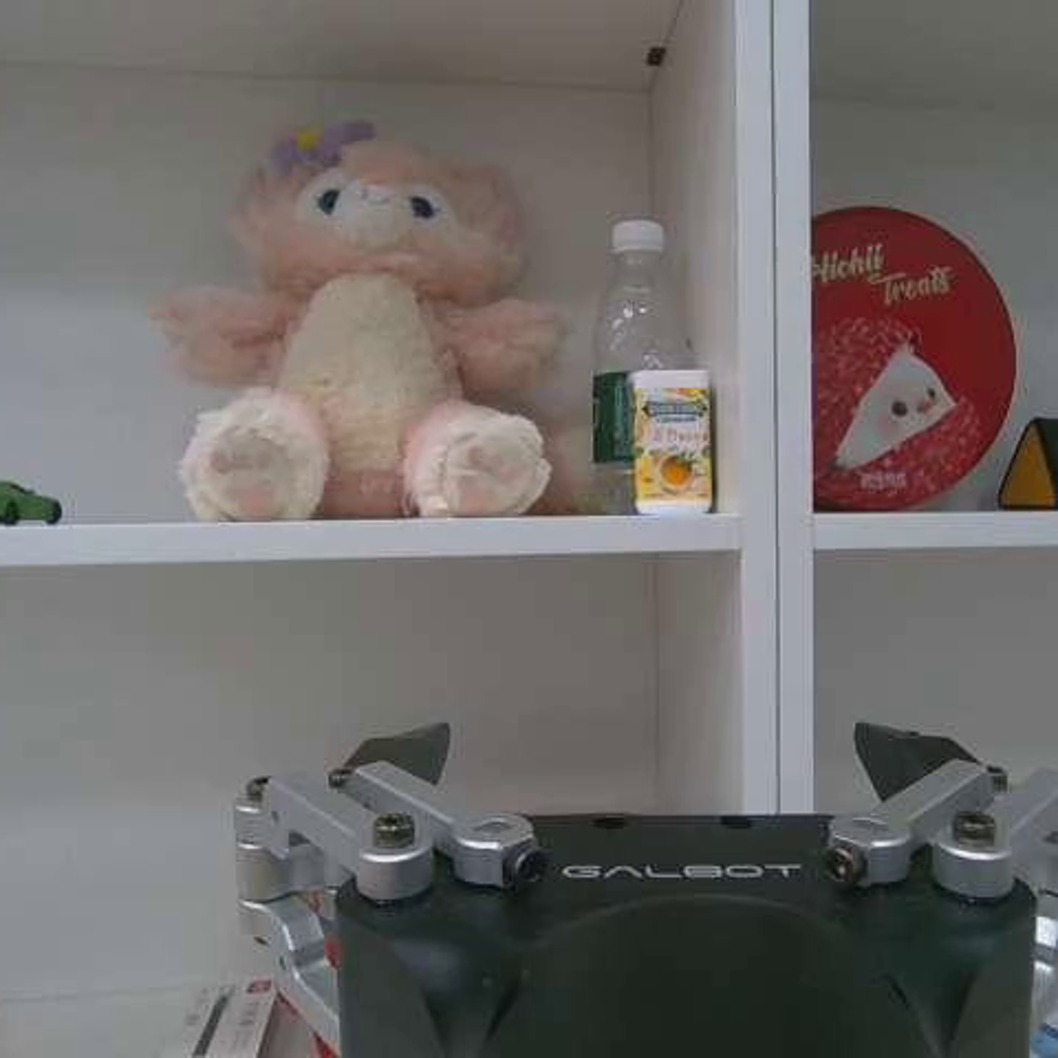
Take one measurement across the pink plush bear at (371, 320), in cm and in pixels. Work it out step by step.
Actual size ≈ 23.7 cm
Opposite edges: (162, 324), (554, 317)
Apparent size = sqrt((554 - 162)^2 + (324 - 317)^2) = 392 px
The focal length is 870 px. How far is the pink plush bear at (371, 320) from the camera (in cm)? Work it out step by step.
Depth = focal length * actual size / apparent size = 870 * 23.7 / 392 = 52.6 cm
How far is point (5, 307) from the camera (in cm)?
60.7
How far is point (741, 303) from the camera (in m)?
0.43
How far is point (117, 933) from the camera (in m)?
0.63
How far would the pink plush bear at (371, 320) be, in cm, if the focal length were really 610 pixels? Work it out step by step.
Depth = focal length * actual size / apparent size = 610 * 23.7 / 392 = 36.9 cm
